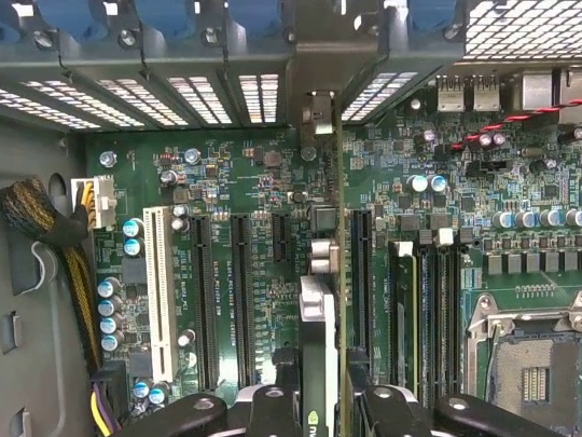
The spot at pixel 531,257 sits 0.22 m from the camera.
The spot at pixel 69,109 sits 0.16 m from the camera.
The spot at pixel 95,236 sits 0.22 m from the camera.
